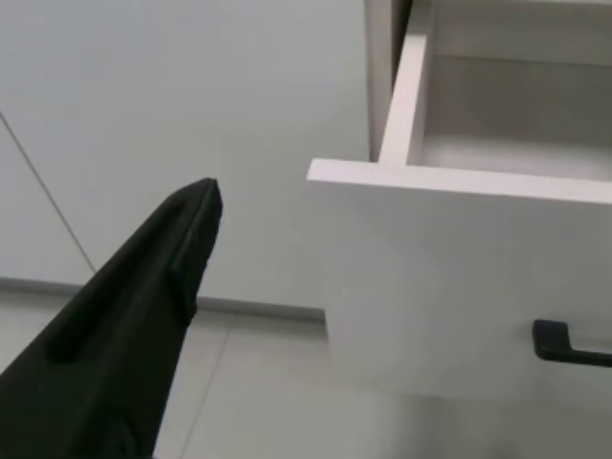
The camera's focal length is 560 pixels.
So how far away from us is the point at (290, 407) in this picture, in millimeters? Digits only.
766
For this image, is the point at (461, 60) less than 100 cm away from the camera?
yes
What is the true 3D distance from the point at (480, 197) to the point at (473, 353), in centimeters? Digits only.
14.0
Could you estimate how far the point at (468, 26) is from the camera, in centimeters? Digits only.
65.4
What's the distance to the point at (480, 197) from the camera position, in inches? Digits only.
10.7
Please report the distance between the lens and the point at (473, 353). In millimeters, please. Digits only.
365
